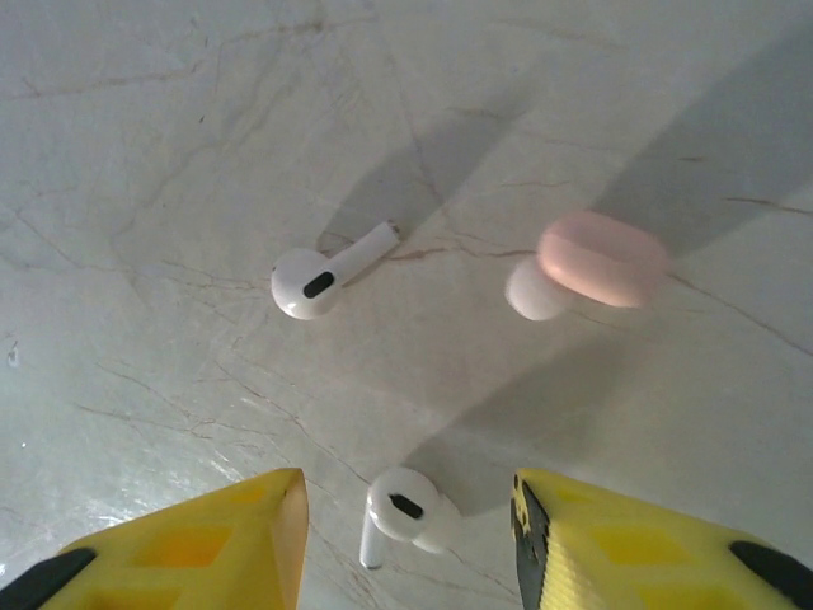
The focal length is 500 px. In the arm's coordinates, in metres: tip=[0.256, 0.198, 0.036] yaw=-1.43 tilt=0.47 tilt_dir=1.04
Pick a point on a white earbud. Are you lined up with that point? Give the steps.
White earbud: at (404, 506)
Spot straight below the gripper: (448, 439)
Error right in the image ≈ -0.009 m
Error up in the image ≈ -0.017 m
Image right, in the arm's axes = (cos(yaw), sin(yaw)) = (cos(-1.43), sin(-1.43)) = (0.140, -0.990)
Image up, in the arm's axes = (-sin(yaw), cos(yaw)) = (0.990, 0.140)
Move = error right × image right + error up × image up = -0.009 × (0.140, -0.990) + (-0.017) × (0.990, 0.140) = (-0.018, 0.007) m
Goal = tip + move = (0.256, 0.198) + (-0.018, 0.007) = (0.238, 0.205) m
Length of the move = √((-0.018)² + 0.007²) = 0.019 m
Lined up (within 0.02 m)? 0.019 < 0.02, so yes
